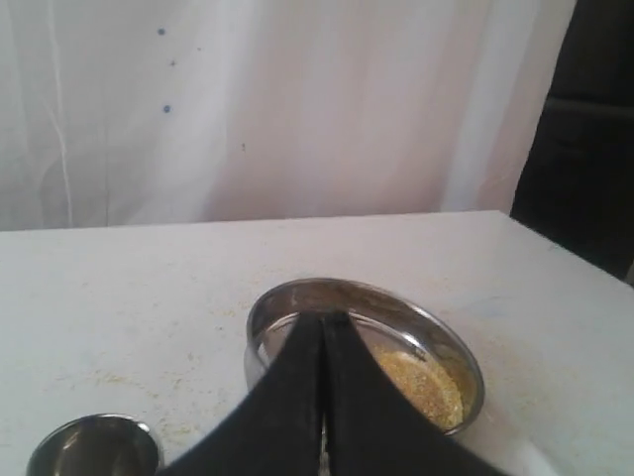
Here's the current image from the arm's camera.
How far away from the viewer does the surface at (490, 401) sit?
about 47.4 centimetres
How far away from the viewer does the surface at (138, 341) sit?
about 45.4 centimetres
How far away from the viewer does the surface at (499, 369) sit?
about 52.6 centimetres
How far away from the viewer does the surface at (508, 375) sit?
about 51.9 centimetres
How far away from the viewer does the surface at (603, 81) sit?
about 100.5 centimetres
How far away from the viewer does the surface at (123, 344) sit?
about 44.6 centimetres
